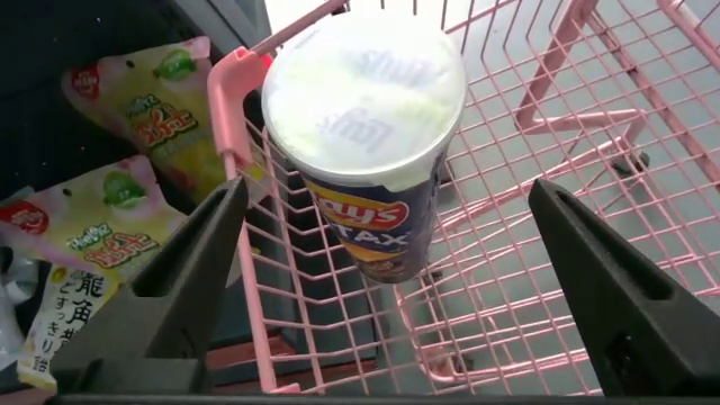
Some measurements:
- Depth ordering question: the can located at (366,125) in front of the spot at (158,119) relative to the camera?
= yes
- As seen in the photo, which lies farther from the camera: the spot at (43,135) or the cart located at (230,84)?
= spot at (43,135)
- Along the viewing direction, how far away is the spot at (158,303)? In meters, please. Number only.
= 0.076
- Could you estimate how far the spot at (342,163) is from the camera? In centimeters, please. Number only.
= 11.4
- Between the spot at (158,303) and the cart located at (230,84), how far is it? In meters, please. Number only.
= 0.224
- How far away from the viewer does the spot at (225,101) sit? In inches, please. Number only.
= 10.3
